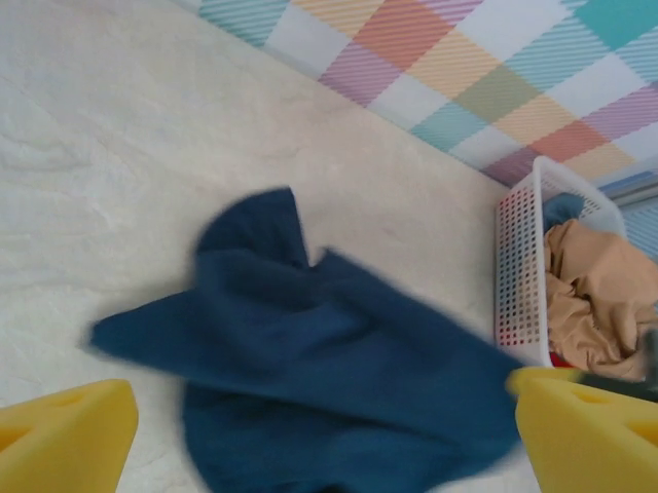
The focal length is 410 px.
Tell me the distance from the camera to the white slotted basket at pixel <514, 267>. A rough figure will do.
60 centimetres
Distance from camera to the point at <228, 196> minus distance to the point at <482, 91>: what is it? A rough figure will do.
-11 centimetres
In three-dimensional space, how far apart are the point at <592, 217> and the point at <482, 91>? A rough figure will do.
36 centimetres
